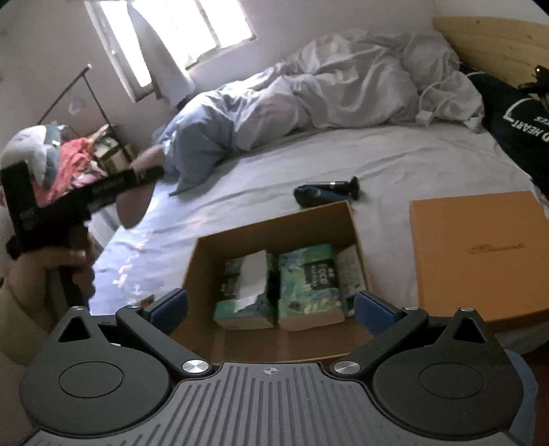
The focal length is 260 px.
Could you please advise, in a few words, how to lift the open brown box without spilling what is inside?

Keep it level and support its base.

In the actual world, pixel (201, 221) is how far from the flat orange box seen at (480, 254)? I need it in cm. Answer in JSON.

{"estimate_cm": 69.9}

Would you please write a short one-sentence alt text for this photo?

An open brown box with green printed packages inside rests on a bed with pale, rumpled bedding.

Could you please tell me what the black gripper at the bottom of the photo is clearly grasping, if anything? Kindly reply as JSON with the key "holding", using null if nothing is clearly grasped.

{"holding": null}

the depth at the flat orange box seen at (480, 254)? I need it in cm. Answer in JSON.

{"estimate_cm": 29.2}

